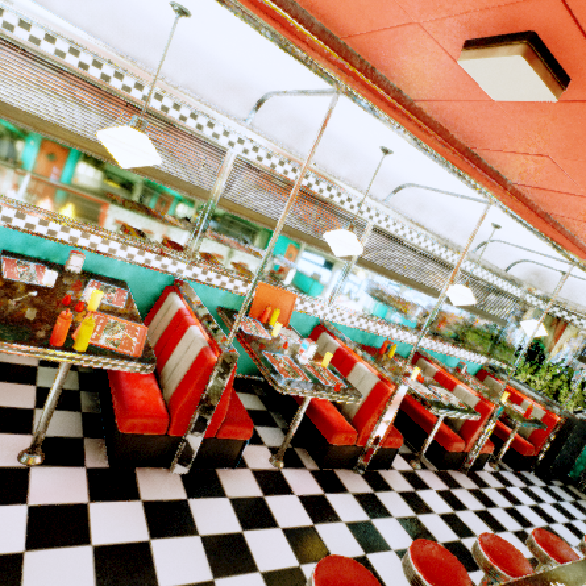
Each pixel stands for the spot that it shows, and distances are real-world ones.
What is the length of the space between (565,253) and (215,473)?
404cm

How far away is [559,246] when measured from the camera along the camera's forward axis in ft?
13.4

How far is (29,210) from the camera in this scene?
378 cm

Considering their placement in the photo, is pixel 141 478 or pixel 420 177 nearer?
pixel 141 478

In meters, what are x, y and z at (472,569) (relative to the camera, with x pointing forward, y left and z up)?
(3.68, -1.63, -2.51)

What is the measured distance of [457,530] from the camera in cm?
419

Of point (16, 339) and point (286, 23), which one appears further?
point (16, 339)

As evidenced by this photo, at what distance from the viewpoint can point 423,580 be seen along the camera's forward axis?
214 cm

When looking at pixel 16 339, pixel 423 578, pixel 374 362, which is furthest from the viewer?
pixel 374 362

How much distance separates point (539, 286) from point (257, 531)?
20.9 ft

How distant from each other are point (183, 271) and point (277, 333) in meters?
1.19

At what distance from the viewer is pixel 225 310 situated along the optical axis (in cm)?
482

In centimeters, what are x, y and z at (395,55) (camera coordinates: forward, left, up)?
(228, -57, 129)

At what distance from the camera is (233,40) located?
2961 mm

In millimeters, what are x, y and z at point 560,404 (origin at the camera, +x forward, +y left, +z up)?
(6815, -4560, -1908)

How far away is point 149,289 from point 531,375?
6543mm

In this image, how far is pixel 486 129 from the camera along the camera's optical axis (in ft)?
8.69

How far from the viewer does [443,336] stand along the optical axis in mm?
6955

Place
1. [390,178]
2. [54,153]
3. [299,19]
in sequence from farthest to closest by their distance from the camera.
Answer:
1. [390,178]
2. [54,153]
3. [299,19]

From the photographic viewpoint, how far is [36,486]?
278cm

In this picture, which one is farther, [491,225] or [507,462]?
[507,462]

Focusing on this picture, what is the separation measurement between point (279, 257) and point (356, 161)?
140 centimetres

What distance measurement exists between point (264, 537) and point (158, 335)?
2003 mm
